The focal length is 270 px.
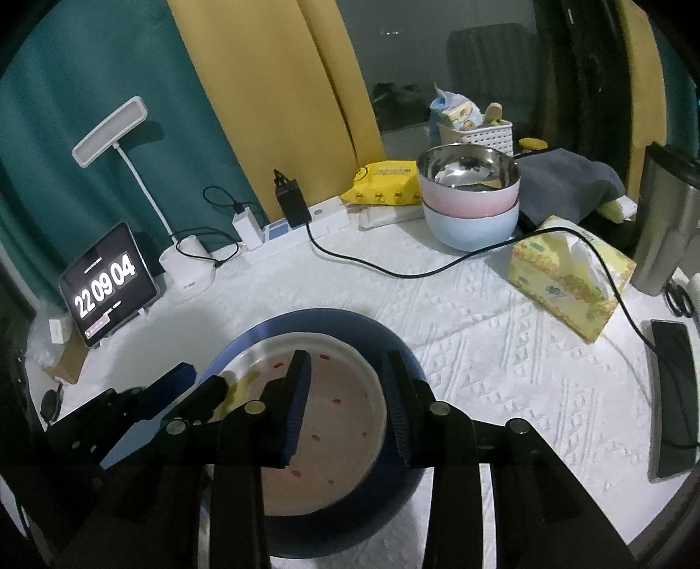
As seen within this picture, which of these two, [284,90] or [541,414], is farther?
[284,90]

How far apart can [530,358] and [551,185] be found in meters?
0.237

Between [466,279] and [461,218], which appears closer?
[461,218]

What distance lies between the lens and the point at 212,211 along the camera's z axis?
1.418 ft

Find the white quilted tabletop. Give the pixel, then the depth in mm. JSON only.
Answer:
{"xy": [503, 359], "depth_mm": 192}

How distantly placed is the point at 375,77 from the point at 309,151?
32.7 cm

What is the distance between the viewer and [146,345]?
0.347 m

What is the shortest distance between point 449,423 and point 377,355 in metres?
0.086

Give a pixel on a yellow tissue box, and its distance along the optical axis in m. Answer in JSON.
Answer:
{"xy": [565, 285], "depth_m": 0.170}

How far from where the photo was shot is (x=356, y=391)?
0.154 metres

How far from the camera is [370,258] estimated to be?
1.128ft

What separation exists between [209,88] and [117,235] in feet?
1.077

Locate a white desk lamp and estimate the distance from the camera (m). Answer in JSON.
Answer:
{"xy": [188, 266], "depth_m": 0.414}

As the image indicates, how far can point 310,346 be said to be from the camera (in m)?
0.168

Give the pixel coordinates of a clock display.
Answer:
(107, 285)

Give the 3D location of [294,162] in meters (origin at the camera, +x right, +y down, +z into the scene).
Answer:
(-0.082, -0.194, 0.389)

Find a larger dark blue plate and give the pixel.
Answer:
(394, 346)

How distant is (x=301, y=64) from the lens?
0.891 feet

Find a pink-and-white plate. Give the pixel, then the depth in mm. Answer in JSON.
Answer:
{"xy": [333, 394], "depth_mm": 160}

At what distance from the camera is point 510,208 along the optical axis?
22.5 centimetres

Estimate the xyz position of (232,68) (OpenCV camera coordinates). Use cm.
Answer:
(-15.8, -30.1, 25.8)

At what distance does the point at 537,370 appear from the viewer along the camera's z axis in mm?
172

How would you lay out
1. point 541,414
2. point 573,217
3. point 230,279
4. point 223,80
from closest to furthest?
point 541,414
point 573,217
point 223,80
point 230,279
